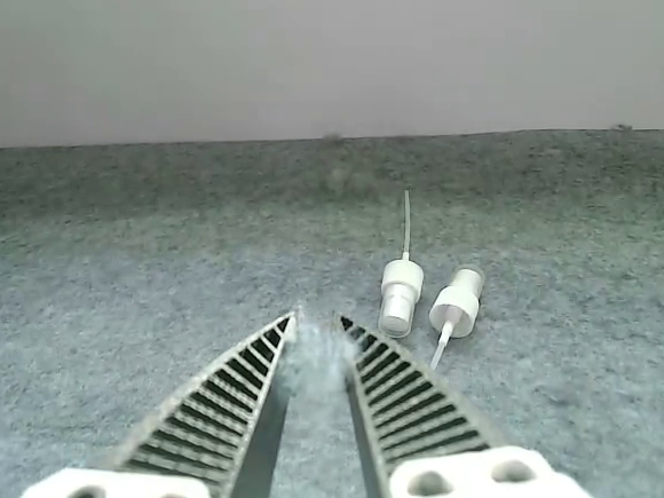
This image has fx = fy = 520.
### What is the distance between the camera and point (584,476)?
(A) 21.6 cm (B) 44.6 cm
A

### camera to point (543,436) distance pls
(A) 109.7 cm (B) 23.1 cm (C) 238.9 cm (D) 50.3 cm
B

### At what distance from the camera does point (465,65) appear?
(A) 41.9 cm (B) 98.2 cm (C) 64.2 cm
A

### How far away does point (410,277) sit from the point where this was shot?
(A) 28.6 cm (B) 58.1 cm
A

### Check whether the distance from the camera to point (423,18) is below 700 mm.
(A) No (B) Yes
B

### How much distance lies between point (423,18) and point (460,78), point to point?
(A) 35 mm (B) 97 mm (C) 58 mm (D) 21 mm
C

